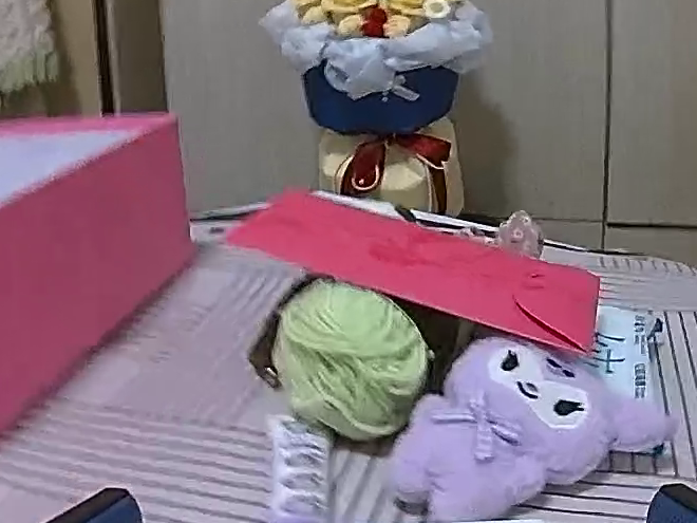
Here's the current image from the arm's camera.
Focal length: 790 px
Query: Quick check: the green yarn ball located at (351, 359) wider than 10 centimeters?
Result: Nope
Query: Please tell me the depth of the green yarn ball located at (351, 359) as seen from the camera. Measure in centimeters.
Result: 32.8 centimeters
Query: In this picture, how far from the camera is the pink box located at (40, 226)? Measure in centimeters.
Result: 38.2 centimeters
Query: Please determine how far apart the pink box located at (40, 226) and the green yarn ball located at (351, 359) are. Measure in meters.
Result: 0.187 meters
